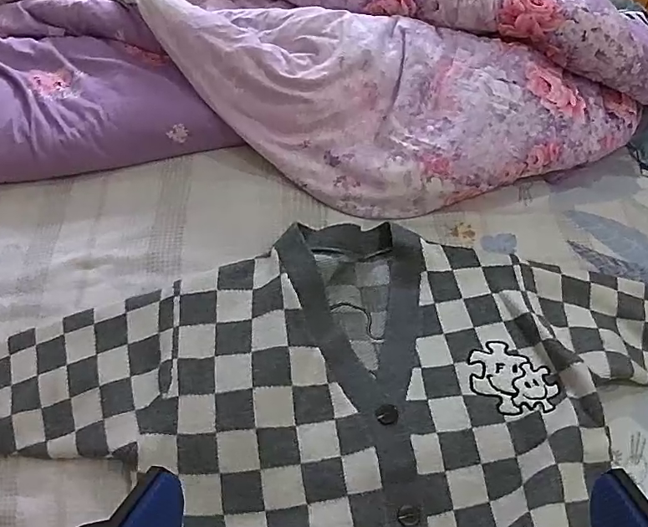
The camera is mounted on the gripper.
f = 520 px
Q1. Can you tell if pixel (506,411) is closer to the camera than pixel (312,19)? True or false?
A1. true

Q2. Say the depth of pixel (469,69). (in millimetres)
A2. roughly 820 mm

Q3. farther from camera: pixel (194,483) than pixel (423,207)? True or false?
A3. false

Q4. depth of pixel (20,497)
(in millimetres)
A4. roughly 508 mm

